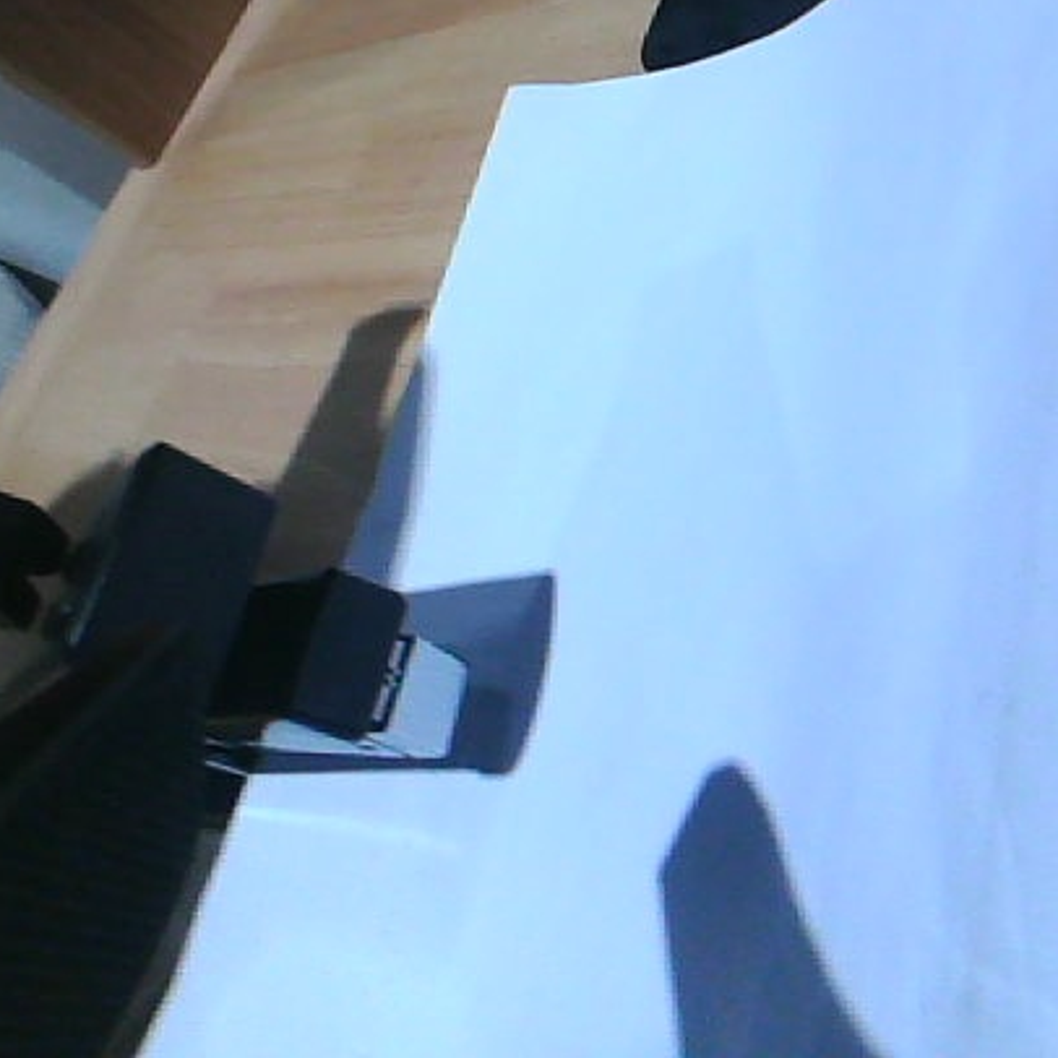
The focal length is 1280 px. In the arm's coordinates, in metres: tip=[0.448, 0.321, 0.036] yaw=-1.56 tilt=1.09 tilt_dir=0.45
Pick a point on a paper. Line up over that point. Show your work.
Paper: pixel (900, 355)
Going straight down, the gripper lands at: (985, 850)
Gap right in the picture ≈ -0.004 m
Gap up in the picture ≈ 0.081 m
Picture right, in the arm's axes = (cos(yaw), sin(yaw)) = (cos(-1.56), sin(-1.56)) = (0.011, -1.000)
Picture up, in the arm's axes = (-sin(yaw), cos(yaw)) = (1.000, 0.011)
Move = gap right × picture right + gap up × picture up = -0.004 × (0.011, -1.000) + 0.081 × (1.000, 0.011) = (0.081, 0.005) m
New position = tip + move = (0.448, 0.321) + (0.081, 0.005) = (0.529, 0.326) m
Length of the move = √(0.081² + 0.005²) = 0.081 m
Lined up before moving (within 0.02 m)? 0.081 ≥ 0.02, so no
